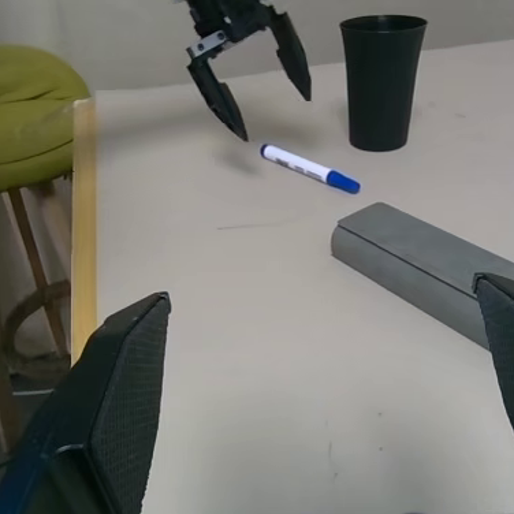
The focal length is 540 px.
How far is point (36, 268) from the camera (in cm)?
123.7
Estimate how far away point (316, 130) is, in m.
0.617
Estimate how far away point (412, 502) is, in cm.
23.8
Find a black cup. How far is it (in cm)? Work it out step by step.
Position in the image: (384, 81)
Edges: (384, 15), (384, 151)
Size in pixels = 151 - 15 = 136 px
True size ≈ 13.3 cm
Distance from the camera = focal length × true size / size in pixels = 540 × 13.3 / 136 = 52.8 cm
